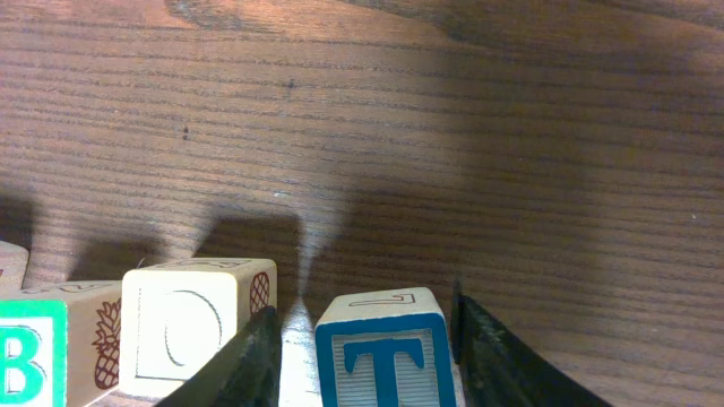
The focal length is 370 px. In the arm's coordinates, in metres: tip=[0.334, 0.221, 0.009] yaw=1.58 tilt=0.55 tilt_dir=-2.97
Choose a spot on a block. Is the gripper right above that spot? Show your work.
Block: pixel (380, 332)
Where the gripper would land: (357, 336)
Error right in the image ~ 0.007 m
Error up in the image ~ 0.005 m
Image right, in the arm's axes = (cos(yaw), sin(yaw)) = (cos(1.58), sin(1.58)) = (-0.009, 1.000)
Image up, in the arm's axes = (-sin(yaw), cos(yaw)) = (-1.000, -0.009)
Move = error right * image right + error up * image up = 0.007 * (-0.009, 1.000) + 0.005 * (-1.000, -0.009) = (-0.005, 0.007) m
Goal = tip + move = (0.334, 0.221) + (-0.005, 0.007) = (0.329, 0.228) m
Length of the move = sqrt((-0.005)**2 + 0.007**2) = 0.009 m
Lined up (within 0.02 m)? 0.009 < 0.02, so yes
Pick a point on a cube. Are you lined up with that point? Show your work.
Cube: pixel (61, 317)
Where the gripper would land: (357, 336)
Error right in the image ~ -0.072 m
Error up in the image ~ 0.005 m
Image right, in the arm's axes = (cos(yaw), sin(yaw)) = (cos(1.58), sin(1.58)) = (-0.009, 1.000)
Image up, in the arm's axes = (-sin(yaw), cos(yaw)) = (-1.000, -0.009)
Move = error right * image right + error up * image up = -0.072 * (-0.009, 1.000) + 0.005 * (-1.000, -0.009) = (-0.004, -0.072) m
Goal = tip + move = (0.334, 0.221) + (-0.004, -0.072) = (0.330, 0.149) m
Length of the move = sqrt((-0.004)**2 + (-0.072)**2) = 0.072 m
Lined up (within 0.02 m)? 0.072 >= 0.02, so no
